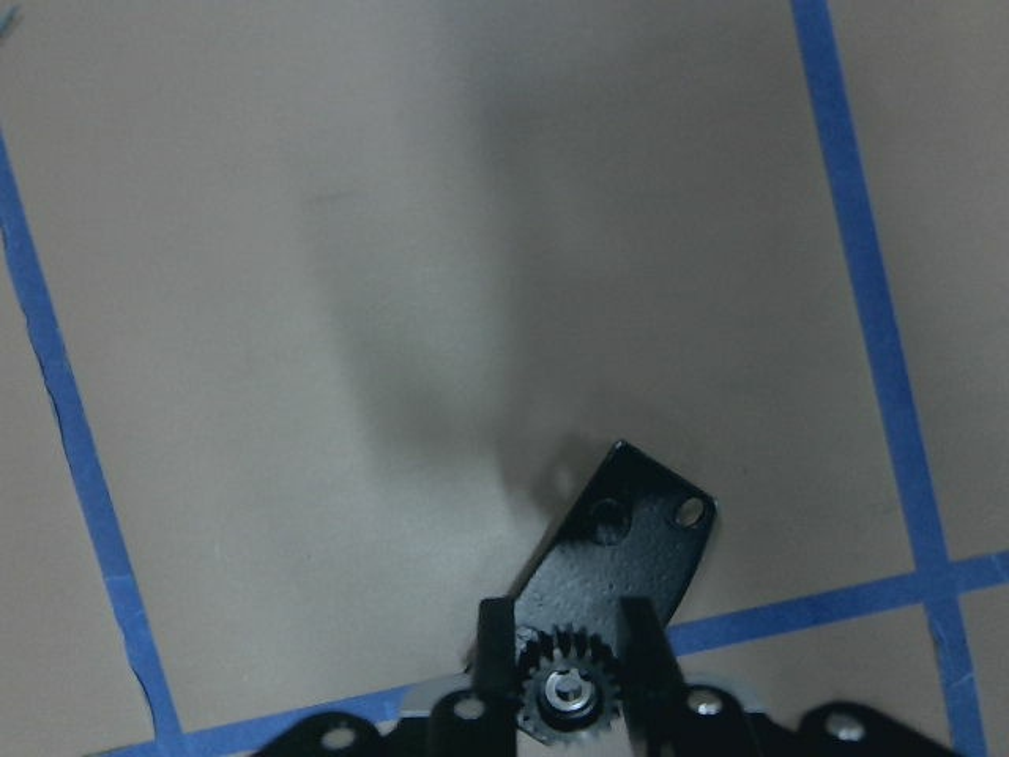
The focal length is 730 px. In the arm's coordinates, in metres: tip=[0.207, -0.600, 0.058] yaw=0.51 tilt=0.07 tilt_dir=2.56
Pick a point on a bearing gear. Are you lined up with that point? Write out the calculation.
Bearing gear: at (569, 666)
Going straight down, the gripper lands at: (565, 643)
Error right in the picture ≈ 0.001 m
Error up in the picture ≈ -0.003 m
Picture right, in the arm's axes = (cos(yaw), sin(yaw)) = (cos(0.51), sin(0.51)) = (0.873, 0.488)
Picture up, in the arm's axes = (-sin(yaw), cos(yaw)) = (-0.488, 0.873)
Move = error right × picture right + error up × picture up = 0.001 × (0.873, 0.488) + (-0.003) × (-0.488, 0.873) = (0.002, -0.002) m
Goal = tip + move = (0.207, -0.600) + (0.002, -0.002) = (0.209, -0.602) m
Distance to move = √(0.002² + (-0.002)²) = 0.003 m
Lined up (within 0.02 m)? 0.003 < 0.02, so yes
